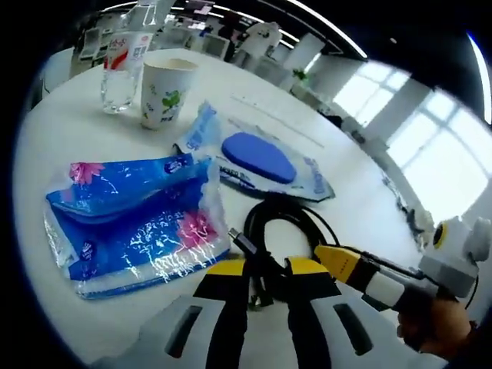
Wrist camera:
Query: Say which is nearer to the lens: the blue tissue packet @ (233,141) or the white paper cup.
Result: white paper cup
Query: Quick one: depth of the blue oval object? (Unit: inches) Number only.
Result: 8.1
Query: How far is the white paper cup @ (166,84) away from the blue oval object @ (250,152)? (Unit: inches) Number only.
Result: 5.3
